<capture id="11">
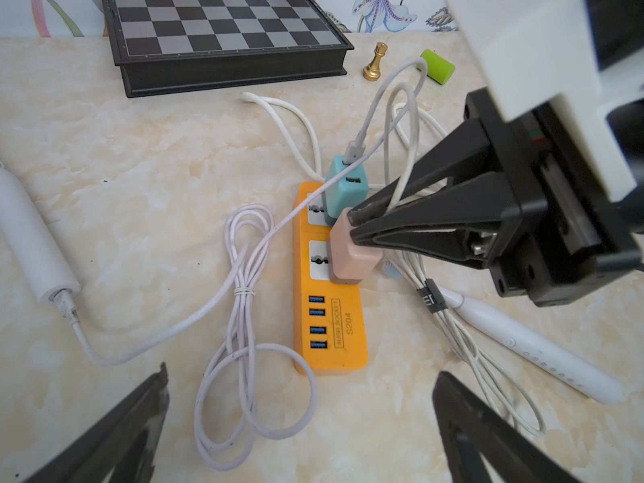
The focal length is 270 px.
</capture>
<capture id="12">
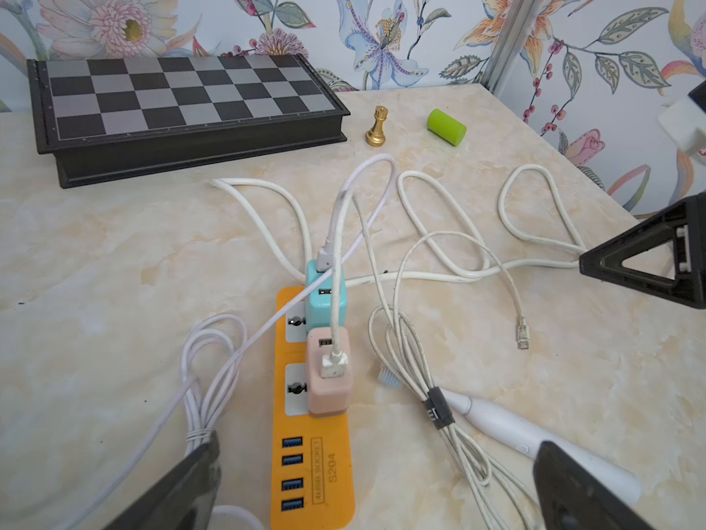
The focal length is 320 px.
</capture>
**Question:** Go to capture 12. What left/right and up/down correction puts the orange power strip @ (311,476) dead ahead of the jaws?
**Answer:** 40 millimeters left and 99 millimeters down

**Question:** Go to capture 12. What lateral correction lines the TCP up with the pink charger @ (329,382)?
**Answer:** 29 millimeters left

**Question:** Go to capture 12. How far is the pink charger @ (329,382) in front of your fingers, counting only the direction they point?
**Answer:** 78 millimeters

